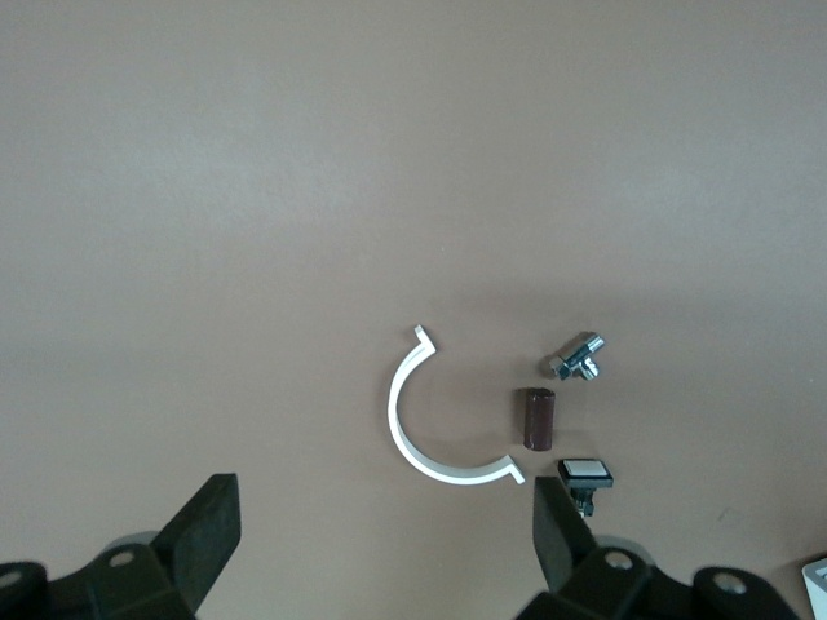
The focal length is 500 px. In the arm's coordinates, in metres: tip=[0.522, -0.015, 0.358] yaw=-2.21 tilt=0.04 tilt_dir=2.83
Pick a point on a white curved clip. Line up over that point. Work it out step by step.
White curved clip: at (449, 474)
Going straight down, the gripper lands at: (403, 330)
Error right in the image ≈ 0.046 m
Error up in the image ≈ -0.154 m
Image right, in the arm's axes = (cos(yaw), sin(yaw)) = (cos(-2.21), sin(-2.21)) = (-0.597, -0.803)
Image up, in the arm's axes = (-sin(yaw), cos(yaw)) = (0.803, -0.597)
Move = error right × image right + error up × image up = 0.046 × (-0.597, -0.803) + (-0.154) × (0.803, -0.597) = (-0.151, 0.055) m
New position = tip + move = (0.522, -0.015) + (-0.151, 0.055) = (0.371, 0.040) m
Distance to move = √((-0.151)² + 0.055²) = 0.161 m
Lined up before the move (within 0.02 m)? 0.161 ≥ 0.02, so no
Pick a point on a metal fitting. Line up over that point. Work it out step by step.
Metal fitting: at (573, 361)
Going straight down, the gripper lands at: (403, 330)
Error right in the image ≈ 0.173 m
Error up in the image ≈ -0.032 m
Image right, in the arm's axes = (cos(yaw), sin(yaw)) = (cos(-2.21), sin(-2.21)) = (-0.597, -0.803)
Image up, in the arm's axes = (-sin(yaw), cos(yaw)) = (0.803, -0.597)
Move = error right × image right + error up × image up = 0.173 × (-0.597, -0.803) + (-0.032) × (0.803, -0.597) = (-0.129, -0.120) m
New position = tip + move = (0.522, -0.015) + (-0.129, -0.120) = (0.393, -0.135) m
Distance to move = √((-0.129)² + (-0.120)²) = 0.176 m
Lined up before the move (within 0.02 m)? 0.176 ≥ 0.02, so no
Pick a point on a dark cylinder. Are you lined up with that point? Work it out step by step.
Dark cylinder: at (538, 397)
Going straight down, the gripper lands at: (403, 330)
Error right in the image ≈ 0.139 m
Error up in the image ≈ -0.069 m
Image right, in the arm's axes = (cos(yaw), sin(yaw)) = (cos(-2.21), sin(-2.21)) = (-0.597, -0.803)
Image up, in the arm's axes = (-sin(yaw), cos(yaw)) = (0.803, -0.597)
Move = error right × image right + error up × image up = 0.139 × (-0.597, -0.803) + (-0.069) × (0.803, -0.597) = (-0.138, -0.070) m
New position = tip + move = (0.522, -0.015) + (-0.138, -0.070) = (0.384, -0.085) m
Distance to move = √((-0.138)² + (-0.070)²) = 0.155 m
Lined up (within 0.02 m)? 0.155 ≥ 0.02, so no
